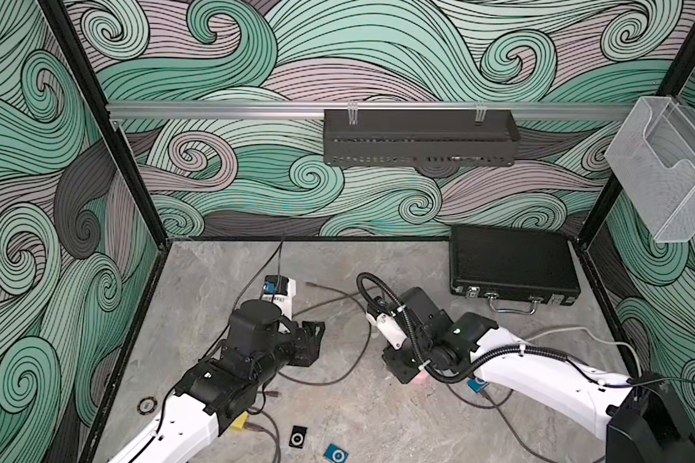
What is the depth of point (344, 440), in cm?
88.2
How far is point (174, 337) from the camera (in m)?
1.038
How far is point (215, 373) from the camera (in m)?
0.573
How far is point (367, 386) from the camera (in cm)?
95.5
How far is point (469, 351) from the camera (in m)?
0.583
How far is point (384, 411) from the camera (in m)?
0.922
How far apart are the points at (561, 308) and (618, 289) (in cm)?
17.9
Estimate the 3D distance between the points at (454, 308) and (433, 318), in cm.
45.2
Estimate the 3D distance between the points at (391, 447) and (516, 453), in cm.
24.3
